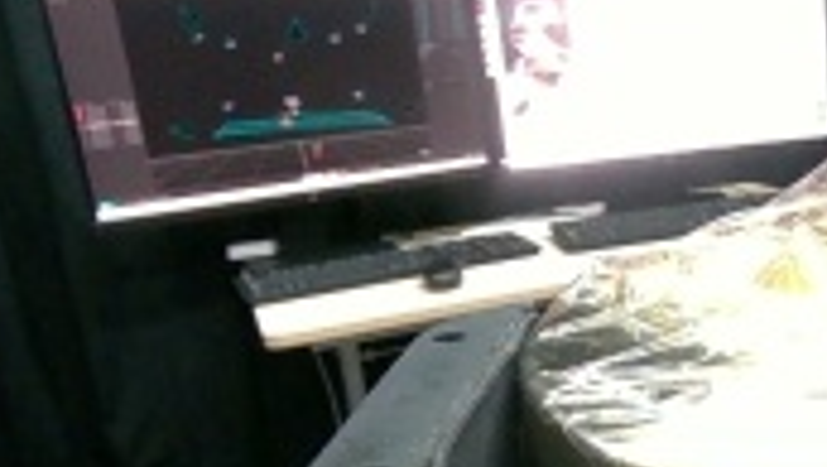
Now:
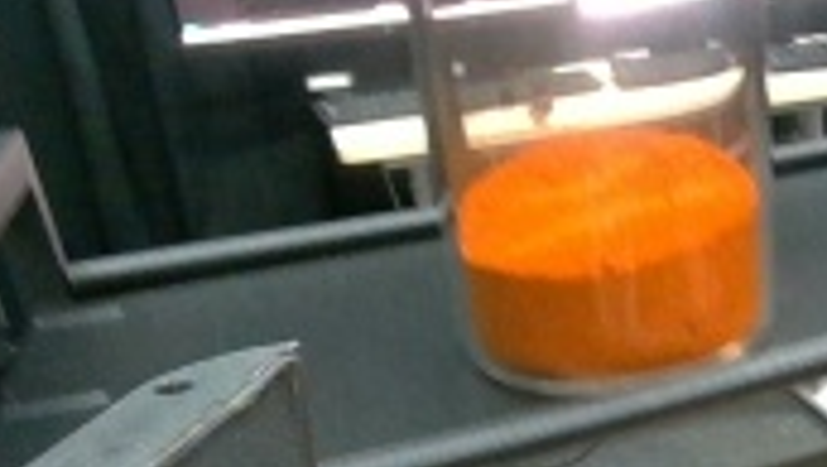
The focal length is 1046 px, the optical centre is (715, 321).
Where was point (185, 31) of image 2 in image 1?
[100, 209]
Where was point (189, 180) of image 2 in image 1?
[102, 356]
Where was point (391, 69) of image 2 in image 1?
[316, 235]
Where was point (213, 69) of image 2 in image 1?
[130, 241]
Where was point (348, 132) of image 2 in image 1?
[272, 312]
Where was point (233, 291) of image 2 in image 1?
out of view
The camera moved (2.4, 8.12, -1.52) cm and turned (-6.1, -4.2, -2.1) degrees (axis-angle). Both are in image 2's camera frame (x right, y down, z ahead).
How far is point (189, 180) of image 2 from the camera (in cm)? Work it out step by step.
In image 1: (102, 356)
Lens distortion: small
Corrected for the turn = (102, 356) rotated by (6.1, 4.2, 2.1) degrees = (200, 225)
Parallax in y = 225 - 180 = 45 px
Pixels from centre = 225 - 321 = -96 px
Depth = (focal length * move down - pixels from centre * move ahead) / parallax = (1046 * 8.12 - (-96) * (-1.52)) / 45 = (8493.52 - 145.92) / 45 = 8347.6 / 45 = 185.5 cm
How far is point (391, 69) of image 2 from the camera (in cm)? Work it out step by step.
In image 1: (316, 235)
Lens distortion: small
Corrected for the turn = (316, 235) rotated by (6.1, 4.2, 2.1) degrees = (402, 112)
Parallax in y = 112 - 69 = 43 px
Pixels from centre = 112 - 321 = -209 px
Depth = (focal length * move down - pixels from centre * move ahead) / parallax = (1046 * 8.12 - (-209) * (-1.52)) / 43 = (8493.52 - 317.68) / 43 = 8175.84 / 43 = 190.1 cm
